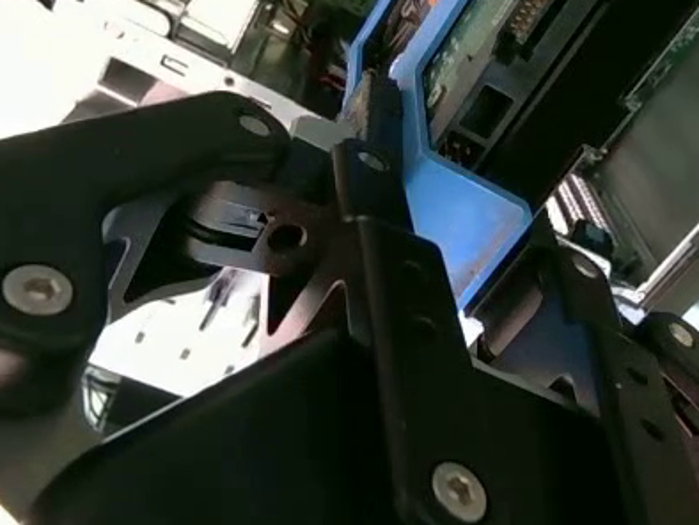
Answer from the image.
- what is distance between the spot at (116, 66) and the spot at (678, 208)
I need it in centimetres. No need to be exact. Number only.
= 34
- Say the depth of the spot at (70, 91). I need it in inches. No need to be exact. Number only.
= 19
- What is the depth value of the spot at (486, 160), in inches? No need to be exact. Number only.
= 5
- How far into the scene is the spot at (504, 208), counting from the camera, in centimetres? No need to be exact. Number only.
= 13
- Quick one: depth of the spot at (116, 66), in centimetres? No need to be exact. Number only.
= 43
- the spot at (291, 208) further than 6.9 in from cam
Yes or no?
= No
